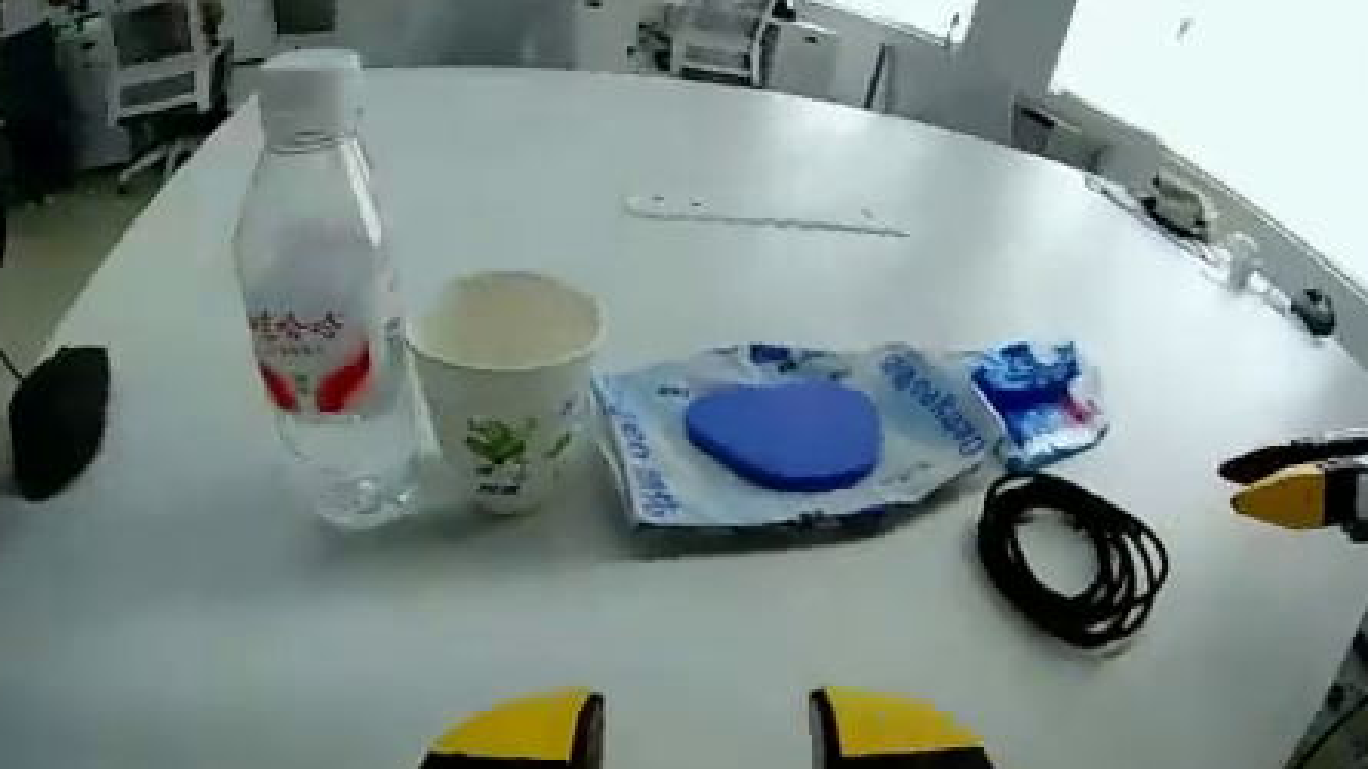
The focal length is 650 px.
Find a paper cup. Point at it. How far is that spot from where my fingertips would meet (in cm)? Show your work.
Where the fingertips would meet: at (694, 660), depth ≈ 12.4 cm
Paper cup: at (505, 386), depth ≈ 20.9 cm
Ahead = object depth - fingertip depth = 20.9 - 12.4 = 8.5 cm
Right of the fingertips ≈ -6.4 cm
Down from the fingertips ≈ -5.8 cm
Total distance = √(ahead² + right² + down²) = √(8.5² + (-6.4)² + (-5.8)²) = 12.1 cm
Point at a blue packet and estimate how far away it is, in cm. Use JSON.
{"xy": [1034, 395], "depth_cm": 39.1}
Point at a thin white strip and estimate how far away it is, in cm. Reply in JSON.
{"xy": [767, 216], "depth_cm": 56.9}
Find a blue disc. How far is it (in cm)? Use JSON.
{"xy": [782, 438], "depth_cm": 31.4}
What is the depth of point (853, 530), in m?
0.293
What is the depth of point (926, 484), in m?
0.308
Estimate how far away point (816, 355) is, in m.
0.379
